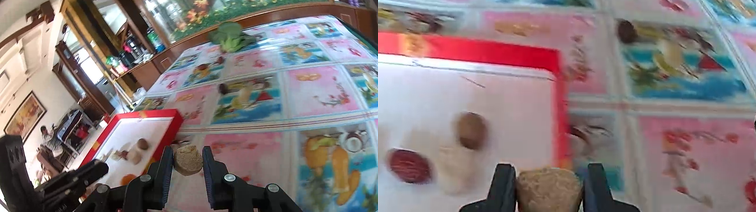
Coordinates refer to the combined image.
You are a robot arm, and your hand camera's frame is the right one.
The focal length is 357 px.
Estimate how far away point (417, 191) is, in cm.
19.8
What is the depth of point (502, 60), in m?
0.291
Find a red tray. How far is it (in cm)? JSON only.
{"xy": [423, 44], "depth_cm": 28.2}
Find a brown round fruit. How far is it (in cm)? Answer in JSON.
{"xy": [470, 130], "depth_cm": 22.3}
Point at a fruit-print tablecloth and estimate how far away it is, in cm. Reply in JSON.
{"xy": [695, 161], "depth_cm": 24.1}
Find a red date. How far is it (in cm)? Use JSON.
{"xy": [409, 164], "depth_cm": 19.8}
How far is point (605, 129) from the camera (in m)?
0.262
